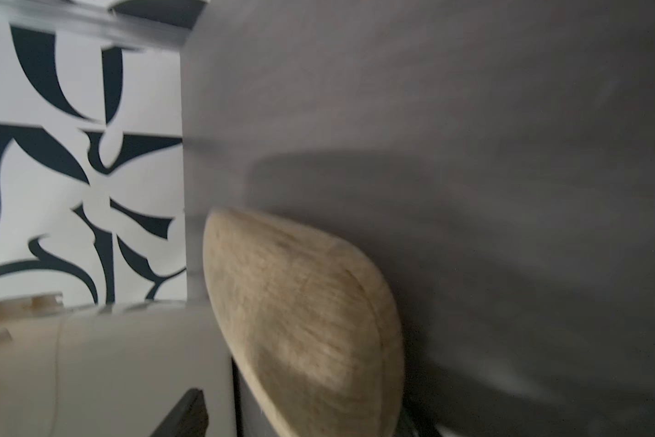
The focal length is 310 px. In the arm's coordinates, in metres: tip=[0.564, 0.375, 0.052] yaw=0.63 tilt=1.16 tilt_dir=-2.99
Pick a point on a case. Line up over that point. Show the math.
Case: at (294, 344)
Where the gripper would land: (364, 385)
Offset right in the image ~ 0.003 m
Offset up in the image ~ 0.019 m
Image right, in the arm's axes = (cos(yaw), sin(yaw)) = (cos(0.63), sin(0.63)) = (0.808, 0.589)
Image up, in the arm's axes = (-sin(yaw), cos(yaw)) = (-0.589, 0.808)
Move = offset right * image right + offset up * image up = 0.003 * (0.808, 0.589) + 0.019 * (-0.589, 0.808) = (-0.009, 0.017) m
New position = tip + move = (0.564, 0.375) + (-0.009, 0.017) = (0.555, 0.392) m
Length of the move = sqrt((-0.009)**2 + 0.017**2) = 0.019 m
Lined up to begin with (within 0.02 m)? 0.019 < 0.02, so yes
